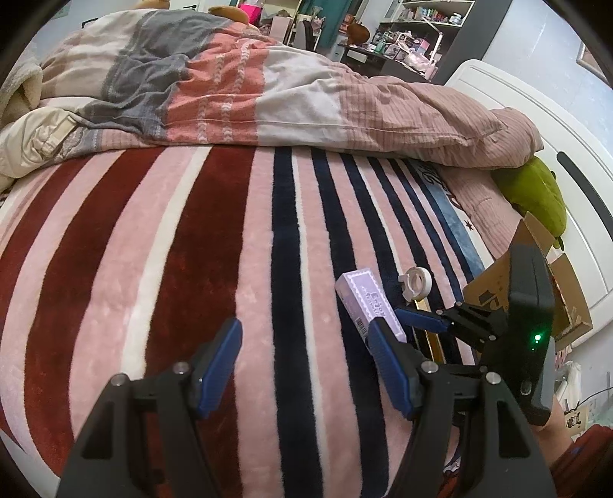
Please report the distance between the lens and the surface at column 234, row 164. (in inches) Somewhere near 12.5in.
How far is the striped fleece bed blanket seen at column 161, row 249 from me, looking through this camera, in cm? Looks like 20.2cm.
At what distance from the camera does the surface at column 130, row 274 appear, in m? Estimated at 0.175m.
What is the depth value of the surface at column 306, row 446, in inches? Roughly 5.6in from the viewpoint.
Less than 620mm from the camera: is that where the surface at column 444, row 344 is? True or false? True
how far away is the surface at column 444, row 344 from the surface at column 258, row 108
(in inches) I'd say 17.4in.
